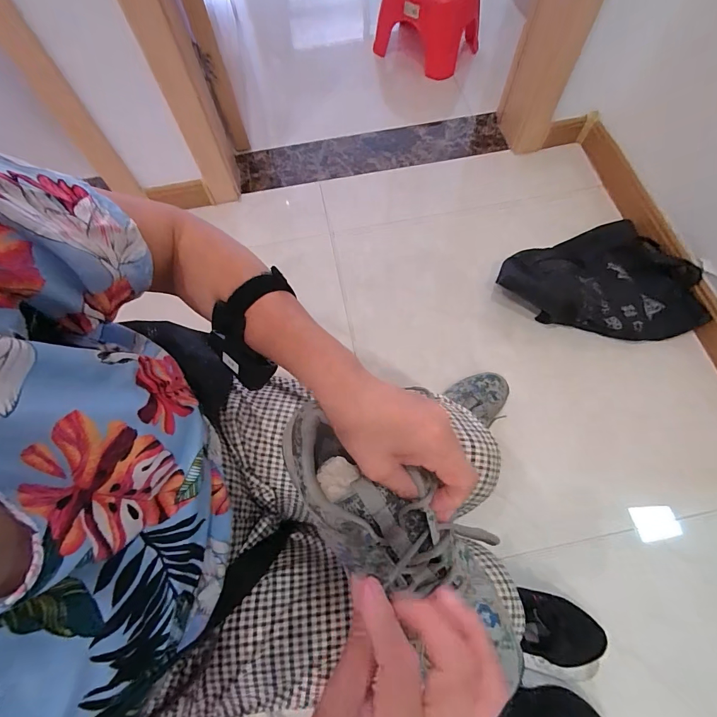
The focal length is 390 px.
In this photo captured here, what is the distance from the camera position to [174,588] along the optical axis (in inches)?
11.27

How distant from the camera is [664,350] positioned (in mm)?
824

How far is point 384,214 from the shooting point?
1.042 metres

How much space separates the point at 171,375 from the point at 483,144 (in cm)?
115.7

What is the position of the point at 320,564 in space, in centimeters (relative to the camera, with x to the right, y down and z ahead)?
(-3.9, 20.9, 39.7)

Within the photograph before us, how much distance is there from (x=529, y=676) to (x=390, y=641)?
56.7 cm

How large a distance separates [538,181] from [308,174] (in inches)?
25.18

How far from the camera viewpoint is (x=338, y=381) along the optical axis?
0.947 feet

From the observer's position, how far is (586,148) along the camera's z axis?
1074mm

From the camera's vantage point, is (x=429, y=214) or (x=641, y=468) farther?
(x=429, y=214)

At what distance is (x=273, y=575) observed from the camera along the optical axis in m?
0.392

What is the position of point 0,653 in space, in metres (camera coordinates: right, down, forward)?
(-0.188, 0.155, 0.207)

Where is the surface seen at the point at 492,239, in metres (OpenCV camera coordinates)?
(0.346, -0.307, 0.990)

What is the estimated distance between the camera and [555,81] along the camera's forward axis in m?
1.021

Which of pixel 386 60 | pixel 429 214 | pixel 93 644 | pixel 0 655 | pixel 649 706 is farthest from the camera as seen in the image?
pixel 386 60

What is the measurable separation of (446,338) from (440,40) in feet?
3.354

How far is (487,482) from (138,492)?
0.316 meters

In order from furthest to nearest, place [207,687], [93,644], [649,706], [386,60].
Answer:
[386,60] → [649,706] → [207,687] → [93,644]

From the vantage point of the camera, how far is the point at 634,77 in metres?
0.938

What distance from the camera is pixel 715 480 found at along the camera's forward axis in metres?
0.740

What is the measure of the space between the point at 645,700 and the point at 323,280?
40.33 inches

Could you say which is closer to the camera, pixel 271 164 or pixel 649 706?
pixel 649 706

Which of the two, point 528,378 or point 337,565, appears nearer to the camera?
point 337,565
